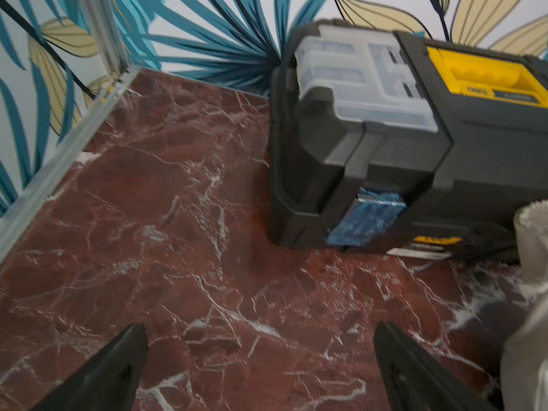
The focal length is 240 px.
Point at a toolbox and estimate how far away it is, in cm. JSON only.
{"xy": [491, 150], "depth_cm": 18.4}
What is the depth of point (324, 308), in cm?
28.2
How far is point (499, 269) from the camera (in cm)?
34.5
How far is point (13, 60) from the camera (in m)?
0.301
